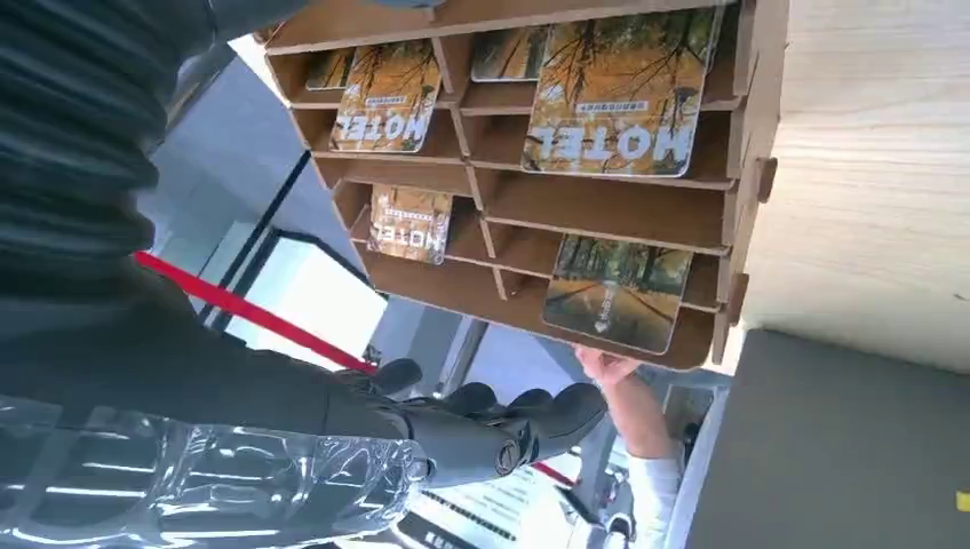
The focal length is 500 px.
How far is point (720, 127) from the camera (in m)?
0.15
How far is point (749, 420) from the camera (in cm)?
37.5
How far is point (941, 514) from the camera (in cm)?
31.0
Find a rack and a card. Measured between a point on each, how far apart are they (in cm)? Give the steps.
Rack: pixel (692, 212), depth ≈ 17.1 cm
Card: pixel (625, 63), depth ≈ 14.7 cm
Gap in the image plane ≈ 5.1 cm
Depth gap = 17.1 - 14.7 = 2.4 cm
Straight-line distance = √(gap in the image plane² + depth gap²) = √(5.1² + 2.4²) = 5.6 cm
